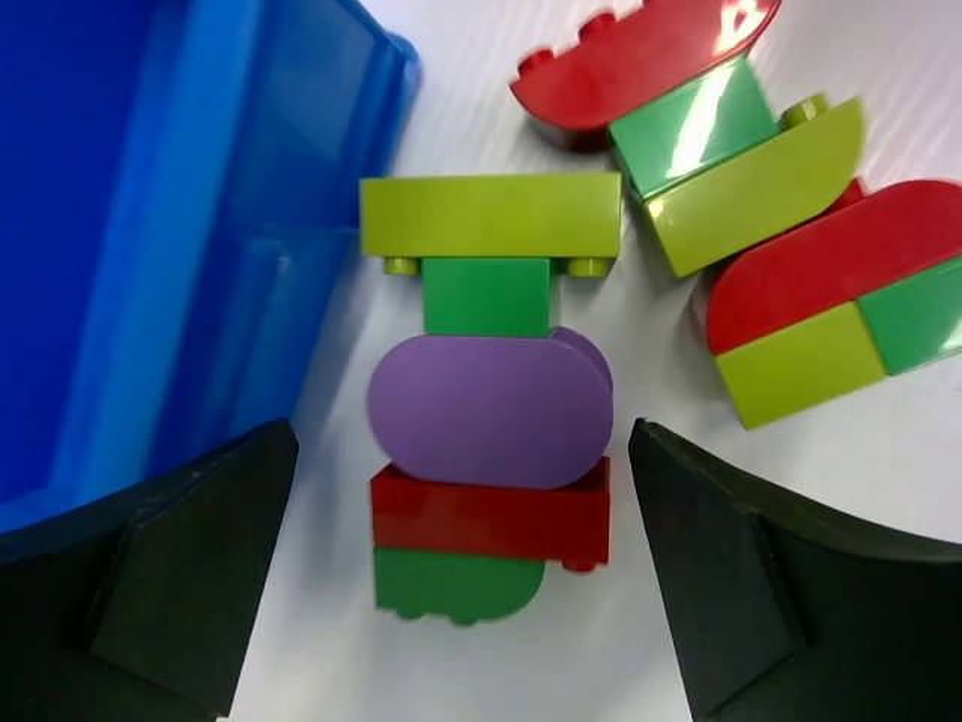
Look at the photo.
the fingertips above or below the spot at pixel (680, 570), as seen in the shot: above
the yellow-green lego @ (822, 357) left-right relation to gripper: right
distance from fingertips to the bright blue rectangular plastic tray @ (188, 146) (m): 0.087
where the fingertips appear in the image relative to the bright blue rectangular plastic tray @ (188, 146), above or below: below
